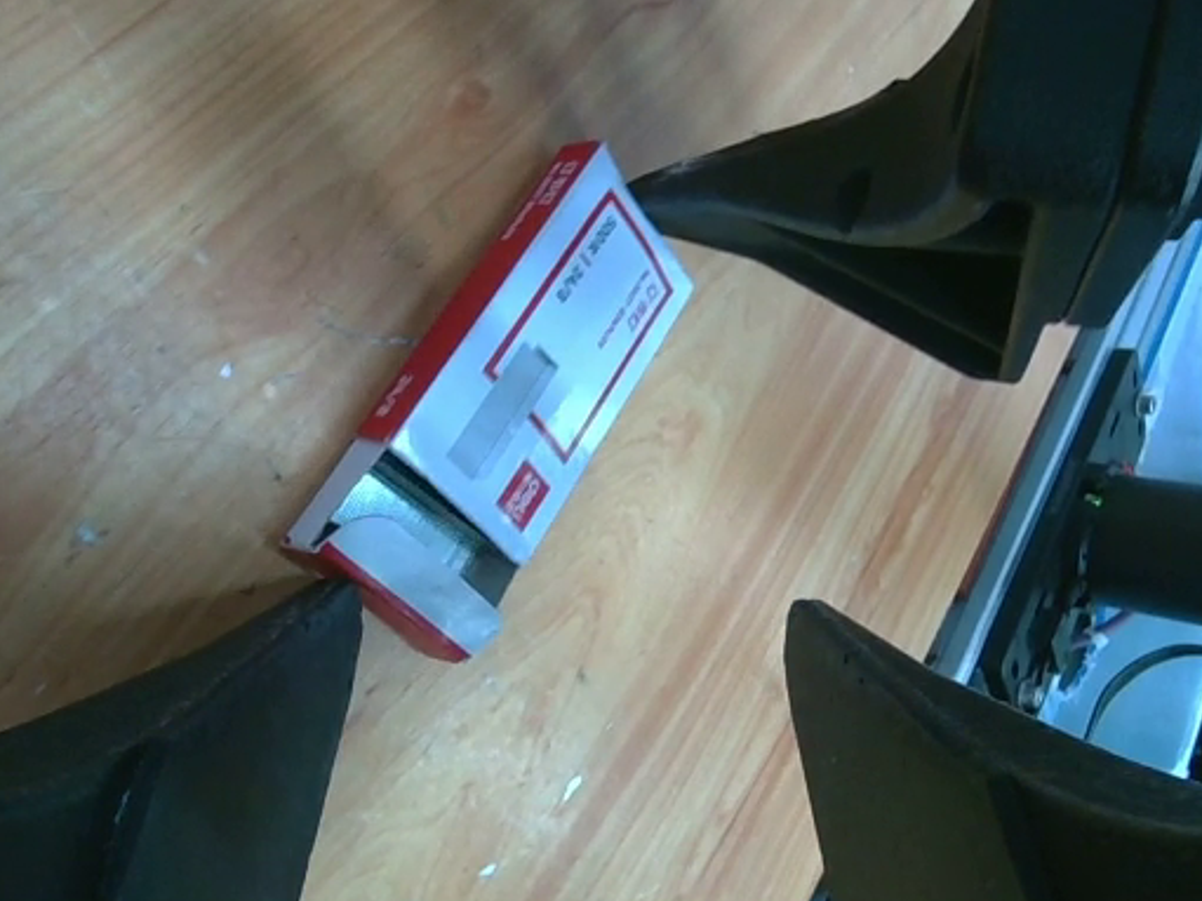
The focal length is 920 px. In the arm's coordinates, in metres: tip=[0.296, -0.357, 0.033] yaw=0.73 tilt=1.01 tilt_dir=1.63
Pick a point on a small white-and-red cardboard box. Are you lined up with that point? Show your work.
Small white-and-red cardboard box: pixel (464, 462)
Where the gripper would land if lowered vertically: (493, 587)
Gap right in the picture ≈ -0.009 m
Gap up in the picture ≈ 0.023 m
Picture right, in the arm's axes = (cos(yaw), sin(yaw)) = (cos(0.73), sin(0.73)) = (0.745, 0.667)
Picture up, in the arm's axes = (-sin(yaw), cos(yaw)) = (-0.667, 0.745)
Move = gap right * picture right + gap up * picture up = -0.009 * (0.745, 0.667) + 0.023 * (-0.667, 0.745) = (-0.022, 0.011) m
Target = tip + move = (0.296, -0.357) + (-0.022, 0.011) = (0.274, -0.346) m
Length of the move = sqrt((-0.022)^2 + 0.011^2) = 0.025 m
Lined up (within 0.02 m)? 0.025 >= 0.02, so no
